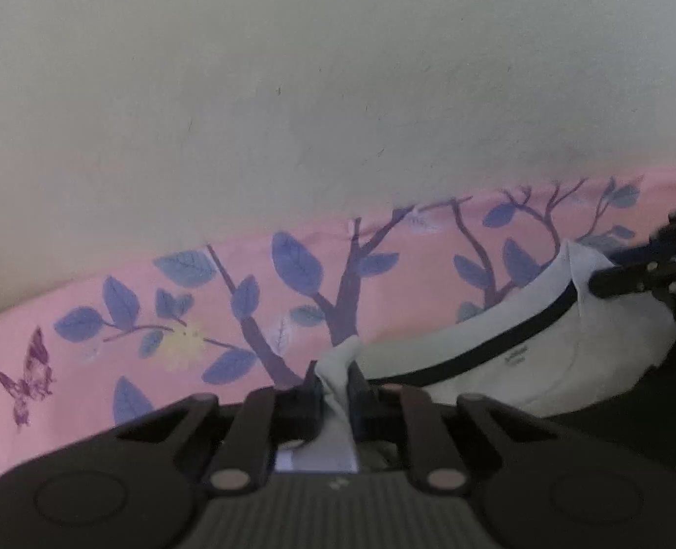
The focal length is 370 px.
Work out how far pixel (506, 161) is from the camera's viewpoint. -> 18.4 cm
Find the depth of pixel (201, 332). -> 17.1 cm
What's the camera depth reading for pixel (350, 212)? -> 19.9 cm
